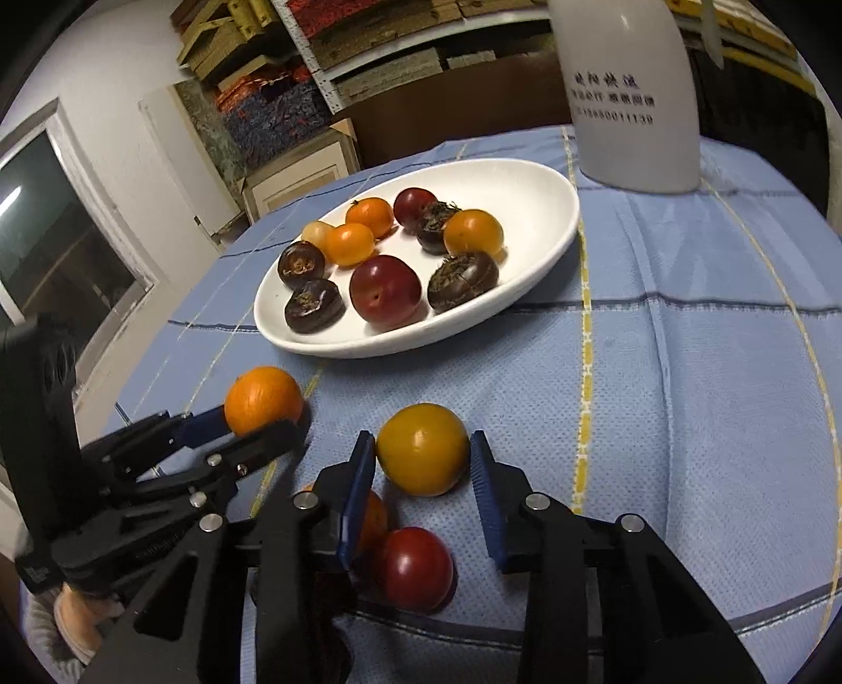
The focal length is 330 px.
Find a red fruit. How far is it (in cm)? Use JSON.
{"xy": [413, 566], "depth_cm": 8.9}
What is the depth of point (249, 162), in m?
1.196
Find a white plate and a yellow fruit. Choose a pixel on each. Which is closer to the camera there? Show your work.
White plate: pixel (530, 198), depth ≈ 22.6 cm
Yellow fruit: pixel (422, 445), depth ≈ 11.0 cm
Compare the depths: 11.0 < 22.6
Closer to the camera: yellow fruit
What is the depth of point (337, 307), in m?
0.210
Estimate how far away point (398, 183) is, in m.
0.311
